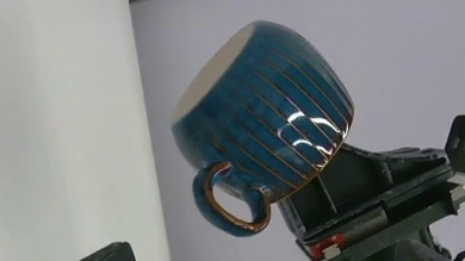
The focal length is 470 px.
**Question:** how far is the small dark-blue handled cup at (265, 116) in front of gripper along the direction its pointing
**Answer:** ~0.075 meters

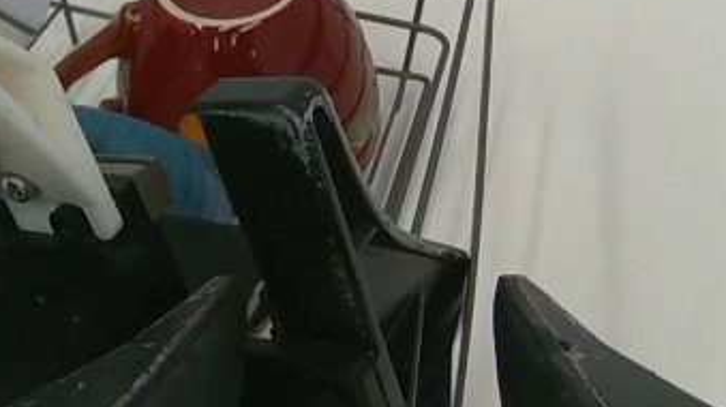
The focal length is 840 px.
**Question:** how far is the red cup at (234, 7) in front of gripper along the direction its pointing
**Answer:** ~0.164 meters

